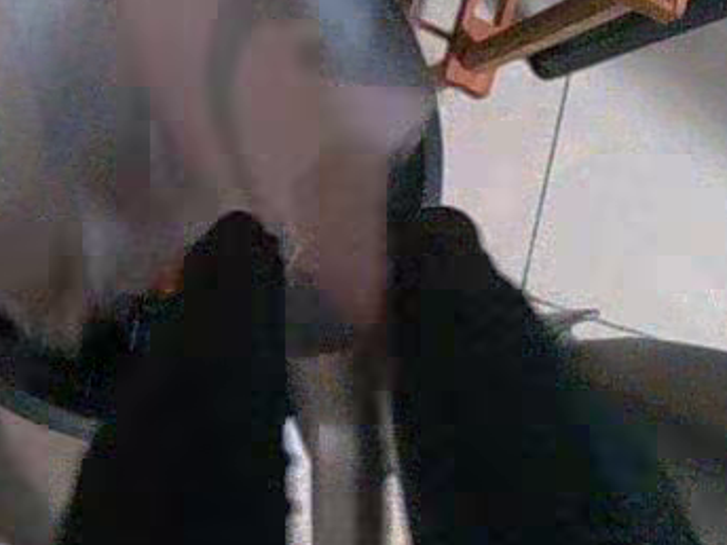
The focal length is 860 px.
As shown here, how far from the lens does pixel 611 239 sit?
0.762 meters

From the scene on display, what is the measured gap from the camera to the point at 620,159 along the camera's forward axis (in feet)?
2.505

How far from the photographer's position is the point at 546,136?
73.9cm

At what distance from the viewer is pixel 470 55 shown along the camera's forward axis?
0.607 meters

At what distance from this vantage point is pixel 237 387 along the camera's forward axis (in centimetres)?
7.1

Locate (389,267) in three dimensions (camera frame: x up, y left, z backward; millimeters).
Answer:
(1, -2, -87)

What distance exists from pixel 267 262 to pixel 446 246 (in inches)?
0.72

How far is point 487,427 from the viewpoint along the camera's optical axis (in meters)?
0.070

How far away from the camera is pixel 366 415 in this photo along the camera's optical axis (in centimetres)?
9.5

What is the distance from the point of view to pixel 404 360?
8.0 centimetres

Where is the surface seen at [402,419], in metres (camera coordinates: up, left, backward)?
(-0.013, -0.003, -0.078)

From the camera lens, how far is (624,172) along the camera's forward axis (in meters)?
0.765

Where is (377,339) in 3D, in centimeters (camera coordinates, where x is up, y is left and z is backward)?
(-0.6, -0.1, -8.6)
